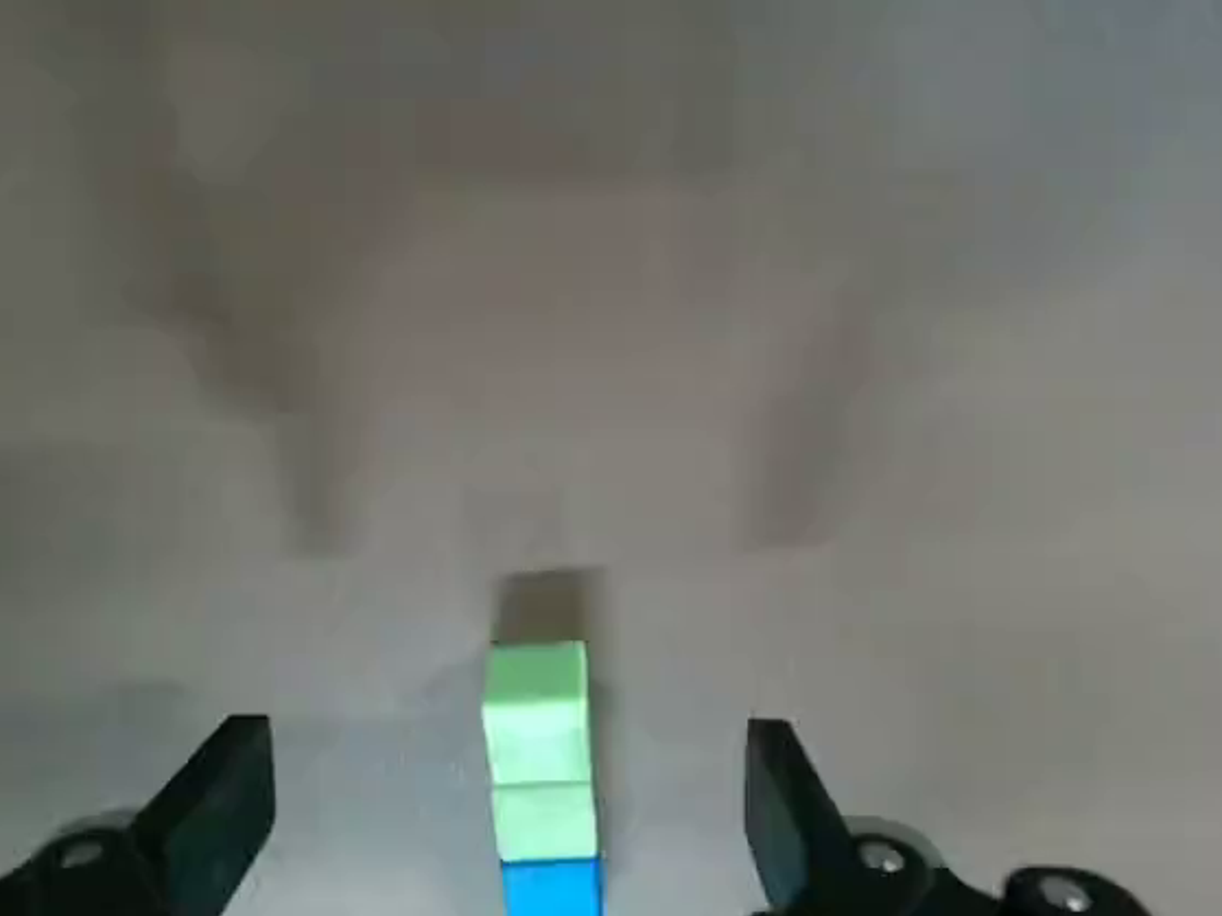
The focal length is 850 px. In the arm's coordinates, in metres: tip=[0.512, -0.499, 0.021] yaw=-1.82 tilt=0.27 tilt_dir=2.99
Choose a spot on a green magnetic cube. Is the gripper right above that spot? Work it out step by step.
Green magnetic cube: at (536, 707)
Going straight down, the gripper lands at: (515, 719)
Error right in the image ≈ 0.004 m
Error up in the image ≈ 0.003 m
Image right, in the arm's axes = (cos(yaw), sin(yaw)) = (cos(-1.82), sin(-1.82)) = (-0.247, -0.969)
Image up, in the arm's axes = (-sin(yaw), cos(yaw)) = (0.969, -0.247)
Move = error right × image right + error up × image up = 0.004 × (-0.247, -0.969) + 0.003 × (0.969, -0.247) = (0.002, -0.005) m
Target = tip + move = (0.512, -0.499) + (0.002, -0.005) = (0.514, -0.504) m
Length of the move = √(0.002² + (-0.005)²) = 0.005 m
Lined up (within 0.02 m)? 0.005 < 0.02, so yes
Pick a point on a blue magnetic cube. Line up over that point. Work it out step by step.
Blue magnetic cube: at (556, 903)
Going straight down, the gripper lands at: (515, 719)
Error right in the image ≈ 0.007 m
Error up in the image ≈ -0.047 m
Image right, in the arm's axes = (cos(yaw), sin(yaw)) = (cos(-1.82), sin(-1.82)) = (-0.247, -0.969)
Image up, in the arm's axes = (-sin(yaw), cos(yaw)) = (0.969, -0.247)
Move = error right × image right + error up × image up = 0.007 × (-0.247, -0.969) + (-0.047) × (0.969, -0.247) = (-0.047, 0.005) m
Target = tip + move = (0.512, -0.499) + (-0.047, 0.005) = (0.465, -0.494) m
Length of the move = √((-0.047)² + 0.005²) = 0.047 m
Already lined up (within 0.02 m)? 0.047 ≥ 0.02, so no
